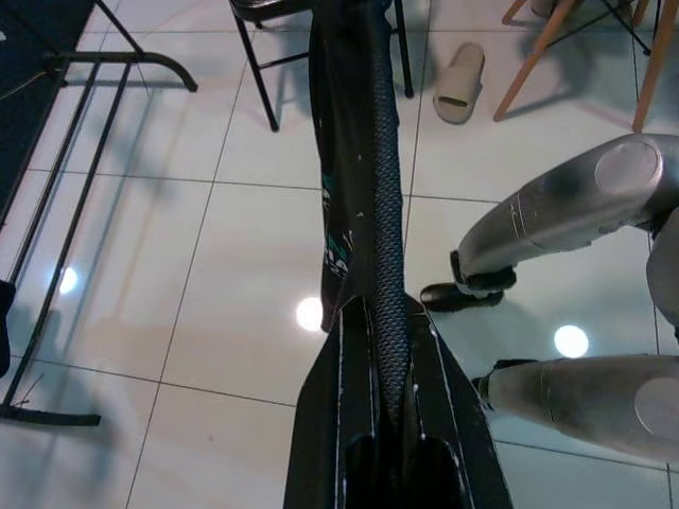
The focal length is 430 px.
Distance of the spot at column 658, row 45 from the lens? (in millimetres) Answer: 836
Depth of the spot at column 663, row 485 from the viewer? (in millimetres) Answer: 795
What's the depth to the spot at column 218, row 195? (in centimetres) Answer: 114.0
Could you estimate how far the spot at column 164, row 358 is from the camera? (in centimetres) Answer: 102.0
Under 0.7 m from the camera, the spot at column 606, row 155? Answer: Yes
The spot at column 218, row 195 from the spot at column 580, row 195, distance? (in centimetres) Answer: 92.1
